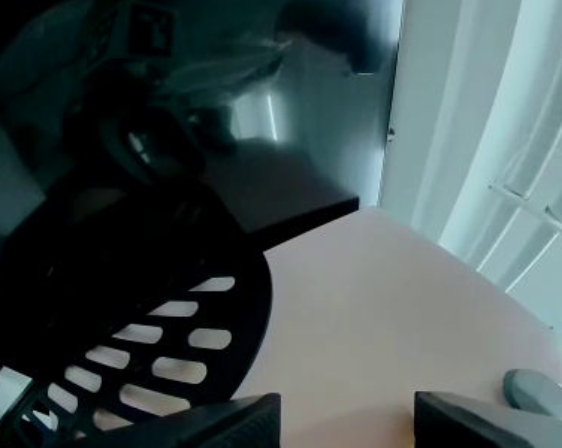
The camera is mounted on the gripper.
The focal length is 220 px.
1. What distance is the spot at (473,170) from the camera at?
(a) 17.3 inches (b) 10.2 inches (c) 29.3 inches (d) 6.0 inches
(c)
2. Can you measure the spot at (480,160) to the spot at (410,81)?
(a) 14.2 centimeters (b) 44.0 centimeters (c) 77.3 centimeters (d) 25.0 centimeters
(b)
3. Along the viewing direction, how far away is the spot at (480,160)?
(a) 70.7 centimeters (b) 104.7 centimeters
(a)
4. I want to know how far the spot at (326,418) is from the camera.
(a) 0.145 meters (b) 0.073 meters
(b)
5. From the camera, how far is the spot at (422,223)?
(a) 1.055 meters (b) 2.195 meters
(a)
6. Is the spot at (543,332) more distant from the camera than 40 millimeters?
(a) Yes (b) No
(a)
